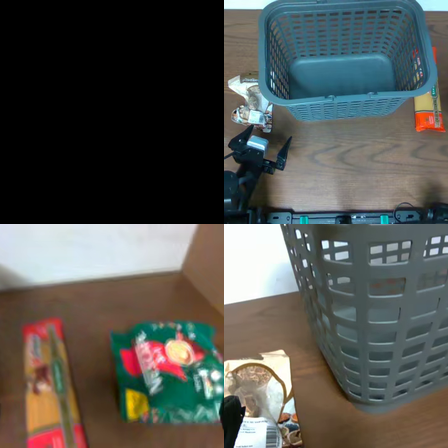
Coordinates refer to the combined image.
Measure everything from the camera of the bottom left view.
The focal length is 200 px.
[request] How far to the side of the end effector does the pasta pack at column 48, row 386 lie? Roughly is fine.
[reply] left: 11 centimetres
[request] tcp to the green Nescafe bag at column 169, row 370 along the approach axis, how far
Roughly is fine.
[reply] 22 centimetres
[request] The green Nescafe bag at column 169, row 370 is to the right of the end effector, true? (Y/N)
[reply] Y
